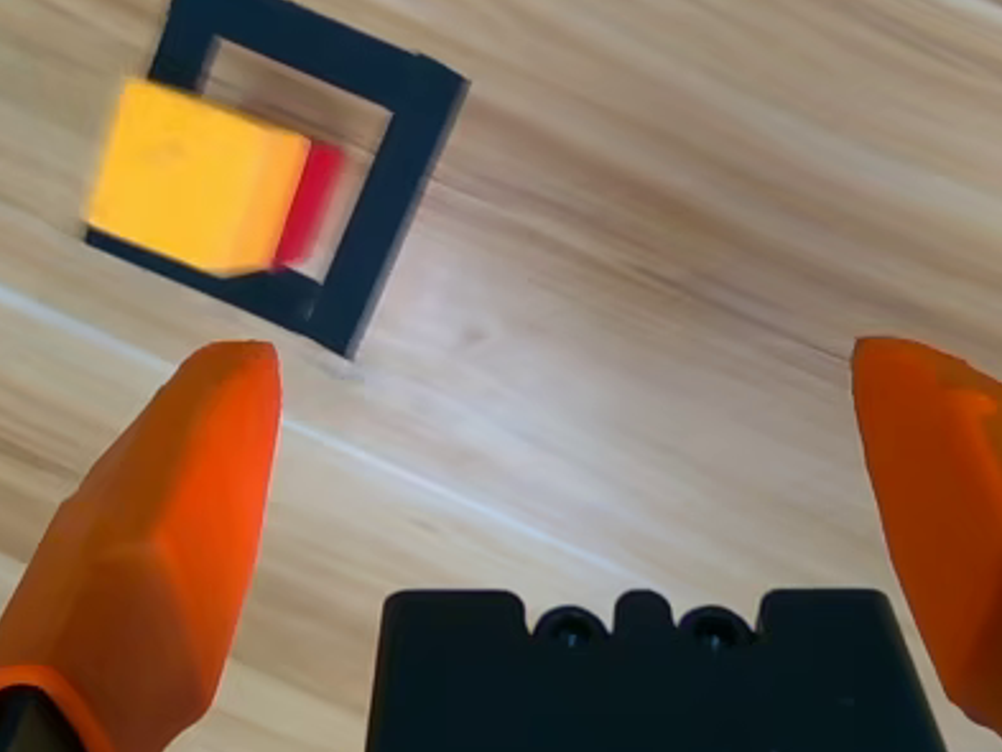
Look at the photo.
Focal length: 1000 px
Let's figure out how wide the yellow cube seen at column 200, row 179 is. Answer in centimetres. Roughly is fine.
5cm
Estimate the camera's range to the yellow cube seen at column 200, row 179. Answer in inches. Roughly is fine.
10in
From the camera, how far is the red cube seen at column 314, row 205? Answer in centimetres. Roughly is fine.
32cm
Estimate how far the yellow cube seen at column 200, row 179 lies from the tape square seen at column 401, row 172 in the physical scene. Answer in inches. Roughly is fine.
4in
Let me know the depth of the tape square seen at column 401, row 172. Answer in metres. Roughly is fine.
0.33m
